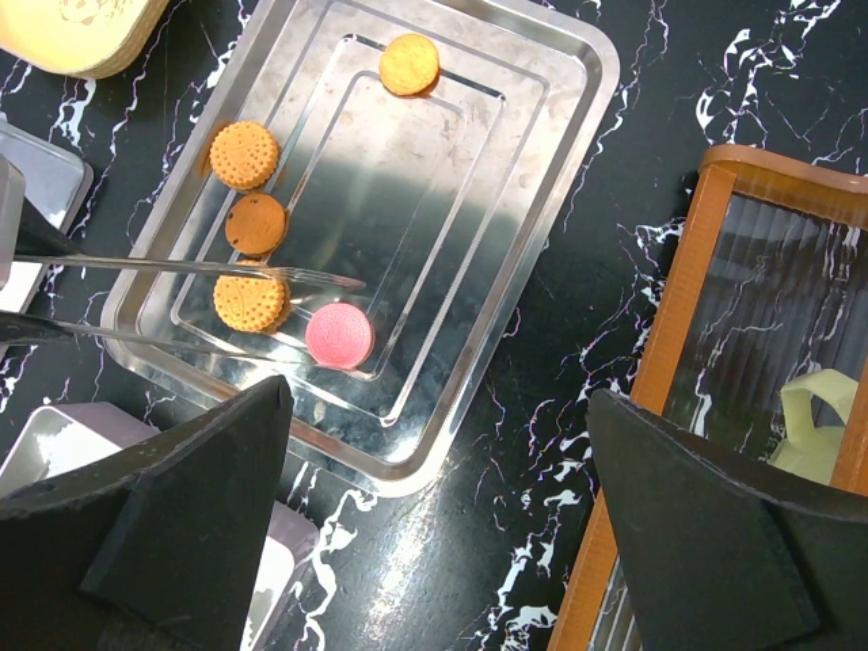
Query: Which way should I slide the picture under the crop box to centre the wooden tray at 752,172, right or left?
(1) left
(2) right
Result: 1
Query: To slide the wooden tray at 752,172 to the nearest side edge of the photo, which way should it move, left or right?
(1) left
(2) right
Result: 2
Query: Where would you grab the dotted orange cookie at 246,152, its left or right side, to pull it out toward the nearest side edge of the image?
(1) right
(2) left
Result: 2
Query: If the dotted orange cookie at 246,152 were nudged toward the picture's centre line, which way would it travel, right or left?
(1) left
(2) right
Result: 2
